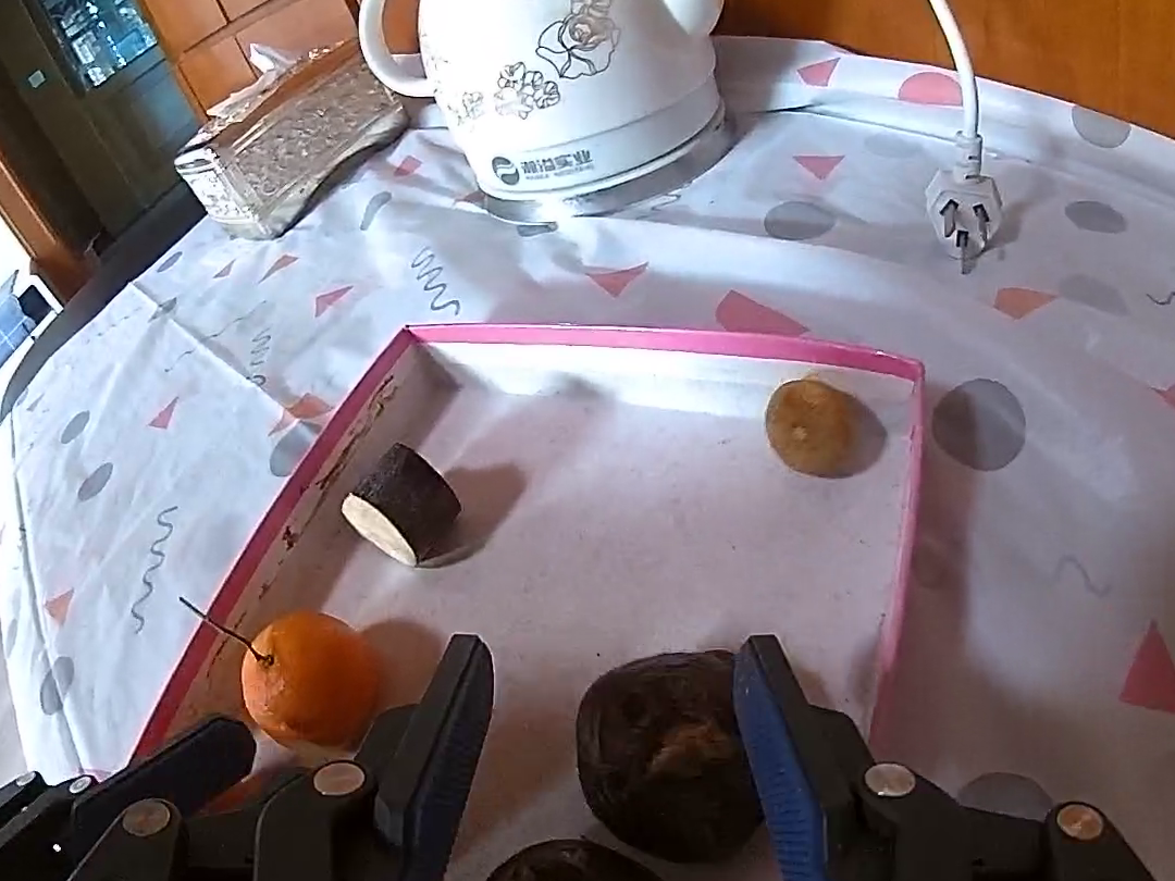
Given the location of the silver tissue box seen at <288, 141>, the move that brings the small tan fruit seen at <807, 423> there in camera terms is 29.7 centimetres to the left, 23.7 centimetres up and 24.5 centimetres forward.
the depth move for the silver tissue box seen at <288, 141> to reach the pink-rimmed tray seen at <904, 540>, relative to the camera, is closer
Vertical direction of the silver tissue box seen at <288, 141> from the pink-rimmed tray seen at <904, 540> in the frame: up
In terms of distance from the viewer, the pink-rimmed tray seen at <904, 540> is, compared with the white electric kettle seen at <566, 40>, closer.
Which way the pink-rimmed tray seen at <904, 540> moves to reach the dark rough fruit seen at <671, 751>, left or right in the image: left.
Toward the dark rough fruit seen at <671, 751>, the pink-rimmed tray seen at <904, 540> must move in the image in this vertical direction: down.
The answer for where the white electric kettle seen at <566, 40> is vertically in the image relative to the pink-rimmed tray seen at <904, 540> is up.
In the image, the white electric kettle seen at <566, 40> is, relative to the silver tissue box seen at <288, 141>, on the right.
